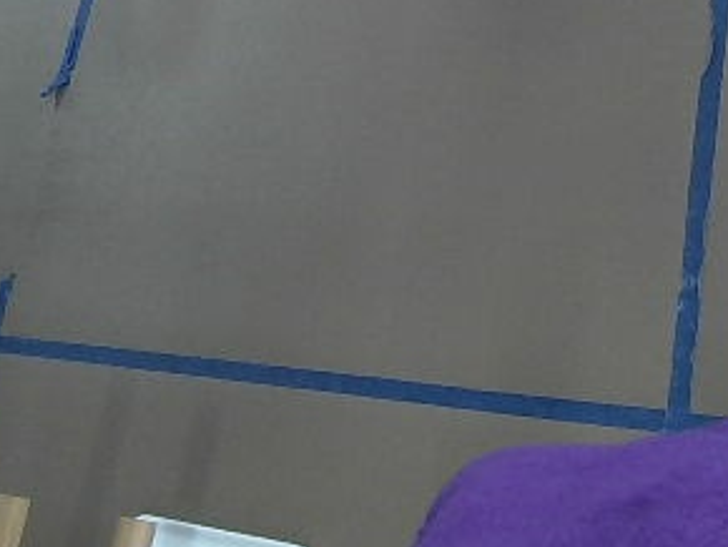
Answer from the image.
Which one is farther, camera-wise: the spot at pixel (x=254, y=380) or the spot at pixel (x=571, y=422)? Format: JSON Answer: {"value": "spot at pixel (x=254, y=380)"}
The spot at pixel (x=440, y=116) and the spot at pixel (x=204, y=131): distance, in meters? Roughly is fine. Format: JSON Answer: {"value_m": 0.15}
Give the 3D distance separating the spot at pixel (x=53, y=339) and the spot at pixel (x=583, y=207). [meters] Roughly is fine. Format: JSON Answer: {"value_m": 0.31}
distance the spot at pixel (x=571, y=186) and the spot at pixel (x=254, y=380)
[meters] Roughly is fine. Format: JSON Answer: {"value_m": 0.19}
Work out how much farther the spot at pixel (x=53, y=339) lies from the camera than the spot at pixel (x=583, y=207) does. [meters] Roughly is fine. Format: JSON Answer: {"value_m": 0.13}
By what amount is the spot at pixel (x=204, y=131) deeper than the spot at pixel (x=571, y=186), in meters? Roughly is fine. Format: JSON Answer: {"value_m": 0.12}
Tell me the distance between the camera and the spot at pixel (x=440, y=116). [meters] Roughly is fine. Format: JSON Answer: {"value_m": 0.59}
